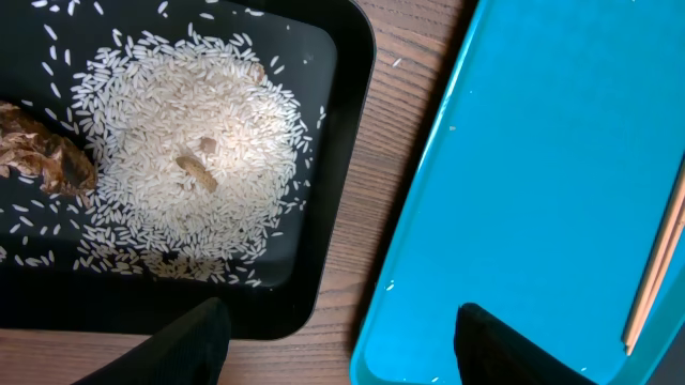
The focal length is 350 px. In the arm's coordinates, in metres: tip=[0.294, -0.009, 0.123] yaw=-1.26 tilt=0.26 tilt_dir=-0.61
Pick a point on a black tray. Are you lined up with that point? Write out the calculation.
Black tray: at (330, 213)
Where the gripper would land: (299, 186)
Error right in the picture ≈ 0.015 m
Error up in the picture ≈ -0.009 m
Picture right, in the arm's axes = (cos(yaw), sin(yaw)) = (cos(-1.26), sin(-1.26)) = (0.306, -0.952)
Picture up, in the arm's axes = (-sin(yaw), cos(yaw)) = (0.952, 0.306)
Move = error right · picture right + error up · picture up = 0.015 · (0.306, -0.952) + (-0.009) · (0.952, 0.306) = (-0.004, -0.017) m
Goal = tip + move = (0.294, -0.009) + (-0.004, -0.017) = (0.290, -0.026) m
Length of the move = √((-0.004)² + (-0.017)²) = 0.017 m
Lined up (within 0.02 m)? 0.017 < 0.02, so yes
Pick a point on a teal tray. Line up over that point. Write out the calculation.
Teal tray: at (535, 160)
Where the gripper would land: (299, 186)
Error right in the picture ≈ 0.169 m
Error up in the picture ≈ 0.011 m
Picture right, in the arm's axes = (cos(yaw), sin(yaw)) = (cos(-1.26), sin(-1.26)) = (0.306, -0.952)
Picture up, in the arm's axes = (-sin(yaw), cos(yaw)) = (0.952, 0.306)
Move = error right · picture right + error up · picture up = 0.169 · (0.306, -0.952) + 0.011 · (0.952, 0.306) = (0.062, -0.158) m
Goal = tip + move = (0.294, -0.009) + (0.062, -0.158) = (0.356, -0.167) m
Length of the move = √(0.062² + (-0.158)²) = 0.170 m
Already lined up (within 0.02 m)? 0.170 ≥ 0.02, so no
